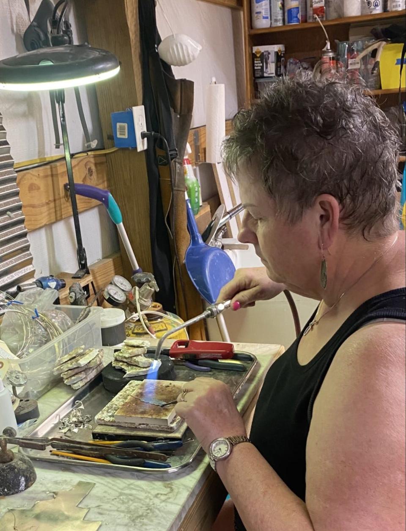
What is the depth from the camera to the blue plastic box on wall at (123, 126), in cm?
163.2
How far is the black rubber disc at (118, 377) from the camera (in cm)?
111.5
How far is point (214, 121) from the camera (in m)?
2.17
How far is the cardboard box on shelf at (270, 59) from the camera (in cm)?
283.4
